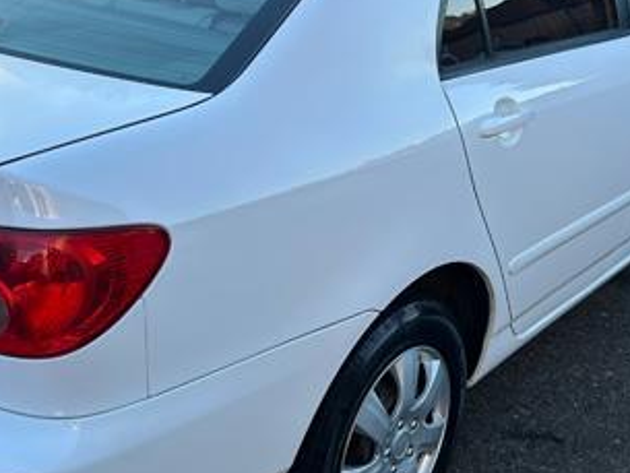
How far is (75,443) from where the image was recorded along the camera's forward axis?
1.80 m

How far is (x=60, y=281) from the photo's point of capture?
1.78 m

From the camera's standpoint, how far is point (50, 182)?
1.77 m

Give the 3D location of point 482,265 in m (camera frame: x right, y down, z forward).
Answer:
(0.40, 0.07, 2.67)

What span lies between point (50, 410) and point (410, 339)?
93cm

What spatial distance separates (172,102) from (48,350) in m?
0.54

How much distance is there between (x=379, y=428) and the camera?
2.50 metres

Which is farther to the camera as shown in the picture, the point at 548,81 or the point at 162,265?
the point at 548,81

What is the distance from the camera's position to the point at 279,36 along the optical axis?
221 cm

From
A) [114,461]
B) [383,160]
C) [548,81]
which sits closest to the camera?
[114,461]

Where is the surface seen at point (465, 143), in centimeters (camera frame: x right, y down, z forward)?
(34, -21, 253)

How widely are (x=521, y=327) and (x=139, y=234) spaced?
1484mm

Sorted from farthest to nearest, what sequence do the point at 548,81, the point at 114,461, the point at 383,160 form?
the point at 548,81 > the point at 383,160 > the point at 114,461

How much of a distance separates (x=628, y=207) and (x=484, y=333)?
845mm

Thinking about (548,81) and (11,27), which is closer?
(11,27)

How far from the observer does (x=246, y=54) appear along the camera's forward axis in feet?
7.14

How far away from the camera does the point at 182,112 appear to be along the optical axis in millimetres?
2003

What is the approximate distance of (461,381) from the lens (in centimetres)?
276

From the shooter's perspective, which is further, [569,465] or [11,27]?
[569,465]

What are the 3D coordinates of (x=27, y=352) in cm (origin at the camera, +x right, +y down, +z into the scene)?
(-48, 19, 180)

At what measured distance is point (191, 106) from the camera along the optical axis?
79.8 inches

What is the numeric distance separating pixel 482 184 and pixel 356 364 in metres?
0.58

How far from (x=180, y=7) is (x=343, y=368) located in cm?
90
